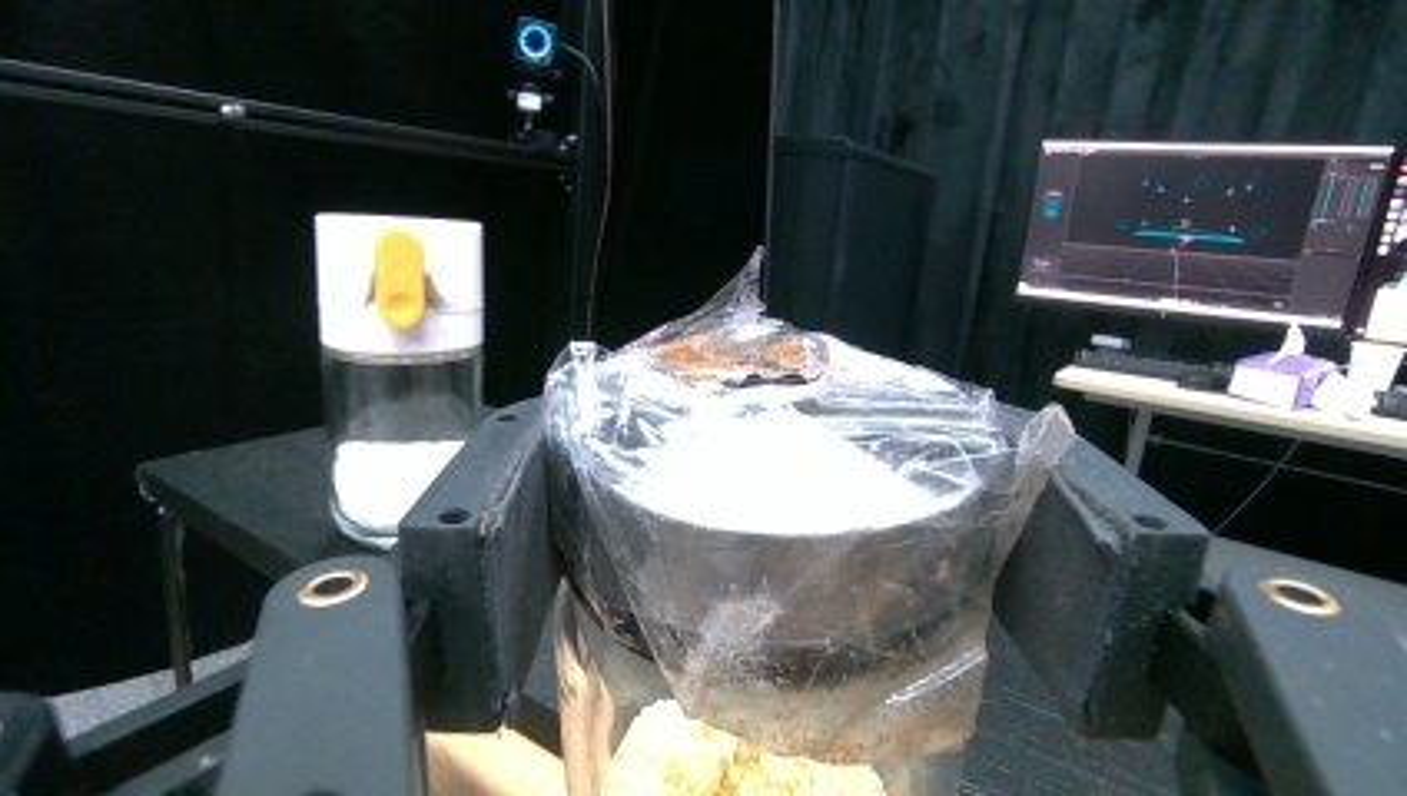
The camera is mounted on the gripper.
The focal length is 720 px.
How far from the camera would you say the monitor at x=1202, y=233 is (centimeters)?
About 147.8 cm

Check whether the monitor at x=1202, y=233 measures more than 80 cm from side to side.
No

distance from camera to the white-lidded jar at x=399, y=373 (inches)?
About 10.3 in

